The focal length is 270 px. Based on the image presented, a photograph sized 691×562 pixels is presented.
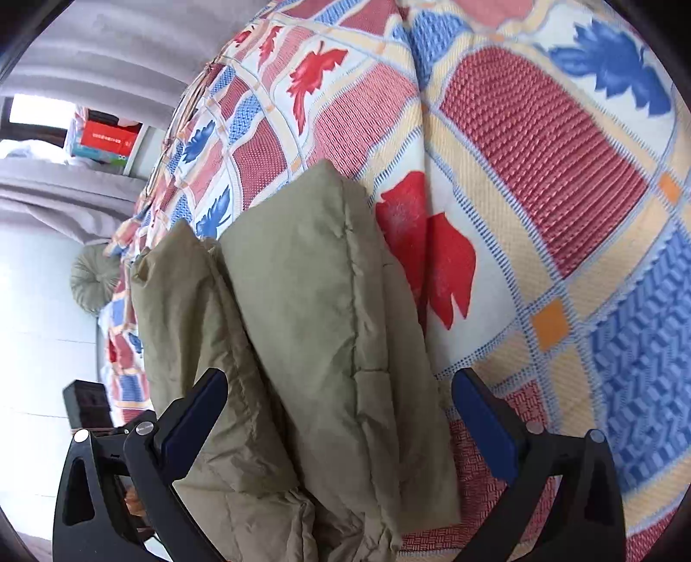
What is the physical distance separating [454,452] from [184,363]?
16.8 centimetres

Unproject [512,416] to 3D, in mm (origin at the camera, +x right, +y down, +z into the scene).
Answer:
(58, 40, 68)

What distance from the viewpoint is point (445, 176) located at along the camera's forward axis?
136mm

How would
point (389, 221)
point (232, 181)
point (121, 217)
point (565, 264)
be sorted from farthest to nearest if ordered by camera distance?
point (121, 217), point (232, 181), point (389, 221), point (565, 264)

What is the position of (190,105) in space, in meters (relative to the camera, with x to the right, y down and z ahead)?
(-0.476, -0.614, 0.596)

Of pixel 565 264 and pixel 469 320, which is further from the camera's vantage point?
pixel 469 320

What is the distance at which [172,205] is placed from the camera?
560mm

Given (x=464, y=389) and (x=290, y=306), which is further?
(x=290, y=306)

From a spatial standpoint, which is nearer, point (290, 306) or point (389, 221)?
point (290, 306)

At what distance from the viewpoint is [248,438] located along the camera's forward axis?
0.120 metres

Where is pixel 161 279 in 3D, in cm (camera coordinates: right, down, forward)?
(-10.5, -1.0, 13.3)

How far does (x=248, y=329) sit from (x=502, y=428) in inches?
4.99

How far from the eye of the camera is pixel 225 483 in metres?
0.117

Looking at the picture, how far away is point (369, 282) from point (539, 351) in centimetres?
9.2

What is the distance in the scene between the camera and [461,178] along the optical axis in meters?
0.130

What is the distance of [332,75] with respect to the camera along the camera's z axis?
0.725 ft

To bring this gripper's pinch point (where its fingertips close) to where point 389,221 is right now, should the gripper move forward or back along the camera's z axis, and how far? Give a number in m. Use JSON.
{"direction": "forward", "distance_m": 0.032}

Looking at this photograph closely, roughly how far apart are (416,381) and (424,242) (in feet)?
0.255

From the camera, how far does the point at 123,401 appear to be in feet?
2.113

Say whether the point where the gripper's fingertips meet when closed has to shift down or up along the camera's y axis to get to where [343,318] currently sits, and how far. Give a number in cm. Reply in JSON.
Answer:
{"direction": "up", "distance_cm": 2.7}

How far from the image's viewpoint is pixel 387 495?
0.295 feet

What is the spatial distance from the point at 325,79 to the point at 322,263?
258 mm

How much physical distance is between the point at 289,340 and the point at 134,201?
1425mm

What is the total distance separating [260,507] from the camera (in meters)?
0.113

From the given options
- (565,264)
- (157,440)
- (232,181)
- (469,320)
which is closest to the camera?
(157,440)

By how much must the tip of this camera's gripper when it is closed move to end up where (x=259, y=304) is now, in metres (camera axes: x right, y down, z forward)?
(-0.041, -0.032, 0.002)

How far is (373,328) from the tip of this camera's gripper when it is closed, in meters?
0.036
